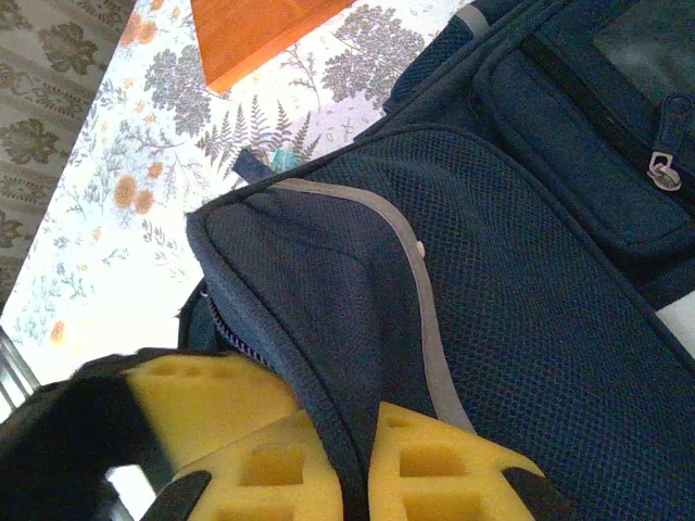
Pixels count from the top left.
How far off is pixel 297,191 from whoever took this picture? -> Roughly 13 cm.
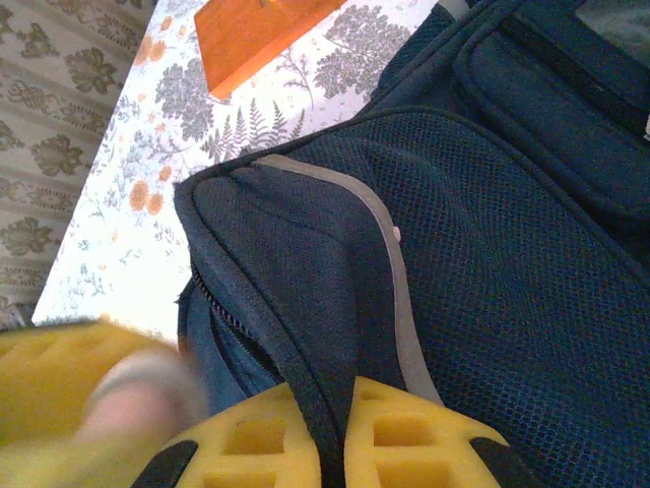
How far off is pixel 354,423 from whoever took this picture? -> Roughly 7 cm.
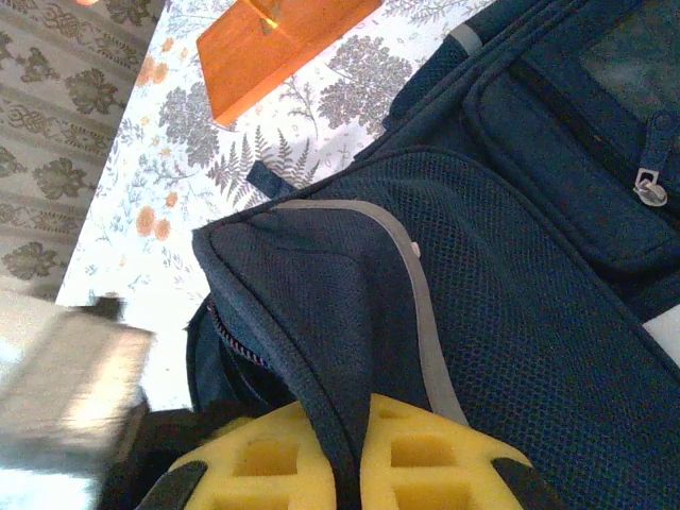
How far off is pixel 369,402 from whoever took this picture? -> Roughly 8 cm.
